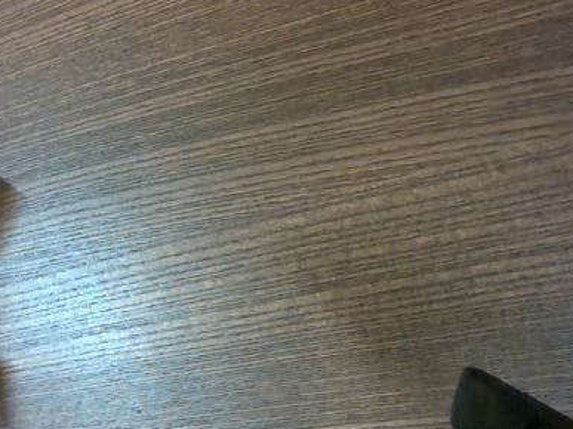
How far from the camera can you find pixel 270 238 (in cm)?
16.7

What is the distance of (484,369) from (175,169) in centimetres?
12.1

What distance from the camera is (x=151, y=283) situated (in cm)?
17.4

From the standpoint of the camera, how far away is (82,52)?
0.181 metres

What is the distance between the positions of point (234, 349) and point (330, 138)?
8.0cm

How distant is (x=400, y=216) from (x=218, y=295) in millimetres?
67

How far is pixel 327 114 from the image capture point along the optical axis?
0.165 m

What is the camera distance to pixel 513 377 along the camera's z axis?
15.4 cm

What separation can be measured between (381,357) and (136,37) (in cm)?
14.4

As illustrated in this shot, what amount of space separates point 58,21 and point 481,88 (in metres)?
0.159

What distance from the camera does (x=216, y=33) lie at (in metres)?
0.172

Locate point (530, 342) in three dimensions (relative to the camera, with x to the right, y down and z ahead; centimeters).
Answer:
(7.2, 3.8, 15.3)

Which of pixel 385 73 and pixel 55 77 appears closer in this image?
pixel 385 73

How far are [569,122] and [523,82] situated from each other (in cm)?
1.7

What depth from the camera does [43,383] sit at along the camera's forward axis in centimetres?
18.1

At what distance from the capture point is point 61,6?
0.184 meters

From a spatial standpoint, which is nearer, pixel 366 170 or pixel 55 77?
pixel 366 170

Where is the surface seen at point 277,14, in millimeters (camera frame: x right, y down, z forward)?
(-4, -70, 168)

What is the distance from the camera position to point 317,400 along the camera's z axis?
0.163 m

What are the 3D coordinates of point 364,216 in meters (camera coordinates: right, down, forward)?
(0.025, 0.001, 0.162)
